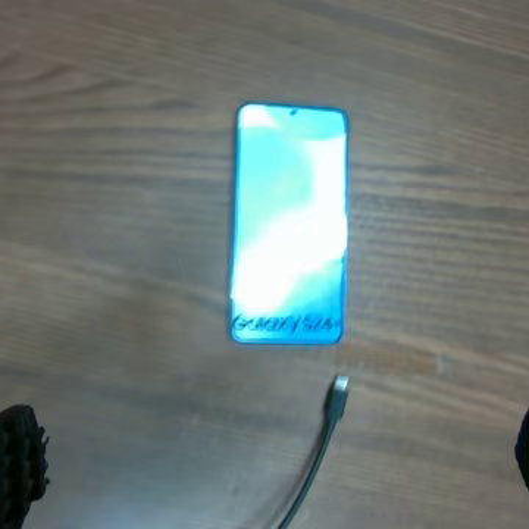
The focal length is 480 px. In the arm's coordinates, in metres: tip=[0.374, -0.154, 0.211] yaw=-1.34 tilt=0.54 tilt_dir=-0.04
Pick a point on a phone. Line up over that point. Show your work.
Phone: pixel (291, 168)
Spot straight below the gripper: (216, 335)
Gap right in the picture ≈ 0.046 m
Gap up in the picture ≈ 0.109 m
Picture right, in the arm's axes = (cos(yaw), sin(yaw)) = (cos(-1.34), sin(-1.34)) = (0.229, -0.973)
Picture up, in the arm's axes = (-sin(yaw), cos(yaw)) = (0.973, 0.229)
Move = gap right × picture right + gap up × picture up = 0.046 × (0.229, -0.973) + 0.109 × (0.973, 0.229) = (0.117, -0.020) m
Target = tip + move = (0.374, -0.154) + (0.117, -0.020) = (0.491, -0.174) m
Length of the move = √(0.117² + (-0.020)²) = 0.119 m
Already lined up (within 0.02 m)? 0.119 ≥ 0.02, so no
